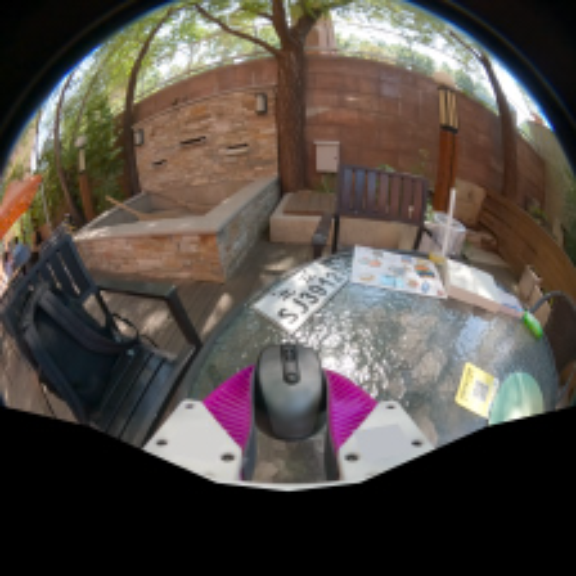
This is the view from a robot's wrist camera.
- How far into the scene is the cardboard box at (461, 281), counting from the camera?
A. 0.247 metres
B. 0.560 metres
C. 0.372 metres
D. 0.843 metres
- C.
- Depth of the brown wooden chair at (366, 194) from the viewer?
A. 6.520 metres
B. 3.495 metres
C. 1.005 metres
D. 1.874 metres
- C.
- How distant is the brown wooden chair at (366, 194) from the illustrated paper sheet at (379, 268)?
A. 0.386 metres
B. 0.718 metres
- B.
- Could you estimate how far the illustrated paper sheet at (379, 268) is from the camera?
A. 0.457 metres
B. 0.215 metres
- A.
